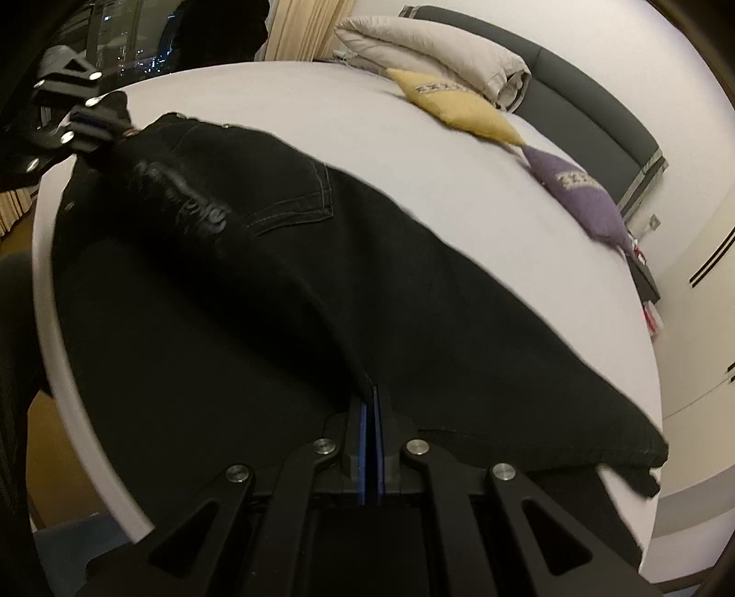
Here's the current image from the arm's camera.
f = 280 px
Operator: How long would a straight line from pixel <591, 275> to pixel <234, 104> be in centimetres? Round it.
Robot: about 78 centimeters
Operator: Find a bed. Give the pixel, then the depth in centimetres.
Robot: <322, 101>, 51 centimeters
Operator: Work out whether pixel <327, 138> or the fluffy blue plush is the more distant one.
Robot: I don't see any fluffy blue plush in this image.
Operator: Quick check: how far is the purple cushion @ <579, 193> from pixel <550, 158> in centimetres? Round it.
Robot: about 17 centimeters
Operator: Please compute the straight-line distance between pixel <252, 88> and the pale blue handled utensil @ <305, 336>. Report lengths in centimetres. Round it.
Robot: I can't tell, because I don't see any pale blue handled utensil.
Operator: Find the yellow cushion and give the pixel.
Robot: <455, 110>
